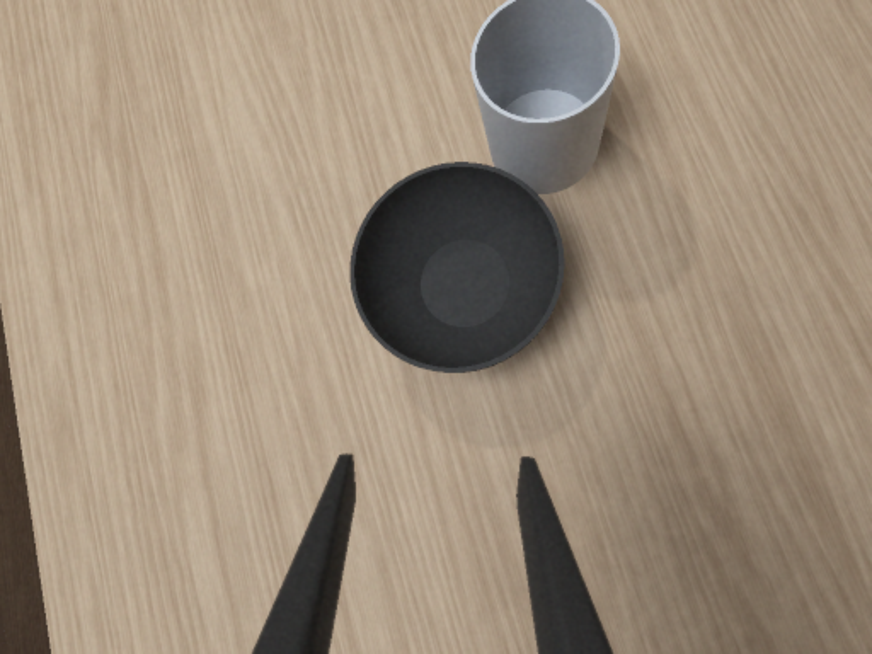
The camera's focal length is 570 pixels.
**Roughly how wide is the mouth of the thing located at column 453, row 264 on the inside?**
Roughly 3.3 inches

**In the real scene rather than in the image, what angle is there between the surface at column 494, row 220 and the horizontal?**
Roughly 43°

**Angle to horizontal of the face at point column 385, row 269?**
Roughly 51°

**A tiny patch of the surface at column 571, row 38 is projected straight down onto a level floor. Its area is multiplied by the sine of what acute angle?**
Roughly 1°

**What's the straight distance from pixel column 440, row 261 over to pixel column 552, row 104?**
Roughly 3.5 inches

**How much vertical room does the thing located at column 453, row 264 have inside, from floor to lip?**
Roughly 1.3 inches

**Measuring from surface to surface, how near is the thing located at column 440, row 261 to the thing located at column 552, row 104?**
Roughly 0.3 inches

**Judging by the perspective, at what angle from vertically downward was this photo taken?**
Roughly 14°

